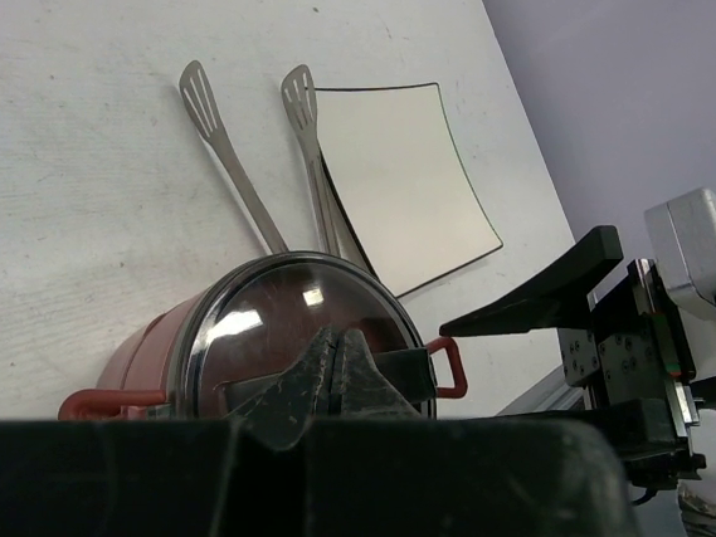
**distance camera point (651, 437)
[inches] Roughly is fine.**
About 8 in

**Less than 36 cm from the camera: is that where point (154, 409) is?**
Yes

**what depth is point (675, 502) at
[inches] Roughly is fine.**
About 30 in

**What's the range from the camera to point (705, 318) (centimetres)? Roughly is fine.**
About 19 cm

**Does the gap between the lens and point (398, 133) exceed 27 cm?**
Yes

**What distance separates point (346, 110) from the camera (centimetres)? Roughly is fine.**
About 52 cm

